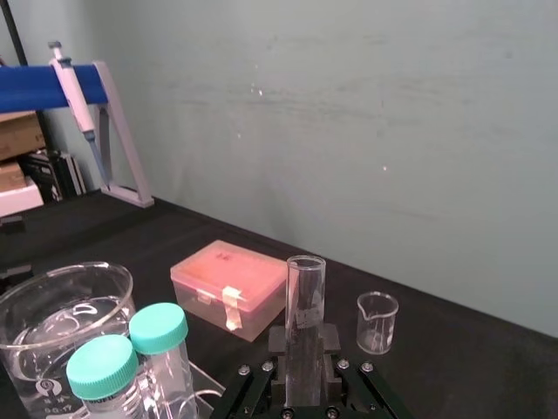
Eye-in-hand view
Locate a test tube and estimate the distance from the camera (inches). column 304, row 313, 6.1 inches
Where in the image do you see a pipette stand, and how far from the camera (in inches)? column 105, row 130, 28.2 inches
